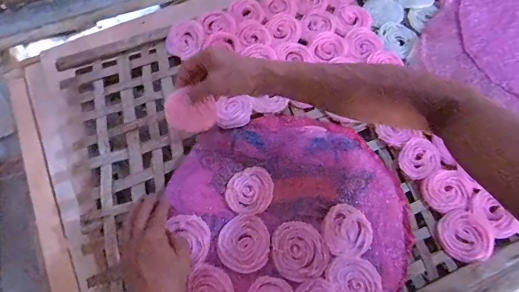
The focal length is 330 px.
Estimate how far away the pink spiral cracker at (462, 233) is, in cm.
49.1
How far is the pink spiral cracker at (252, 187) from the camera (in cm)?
50.3
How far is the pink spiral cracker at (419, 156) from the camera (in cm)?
53.9
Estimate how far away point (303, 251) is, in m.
0.464
